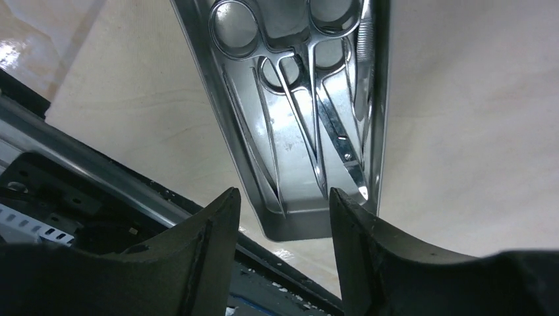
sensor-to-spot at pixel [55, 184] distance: 9 inches
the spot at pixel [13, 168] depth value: 8 inches
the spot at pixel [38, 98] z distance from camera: 7 inches
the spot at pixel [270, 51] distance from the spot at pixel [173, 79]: 2 inches
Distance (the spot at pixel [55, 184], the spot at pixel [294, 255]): 9 inches
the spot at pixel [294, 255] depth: 12 inches
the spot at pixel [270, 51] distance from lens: 6 inches
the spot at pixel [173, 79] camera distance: 7 inches
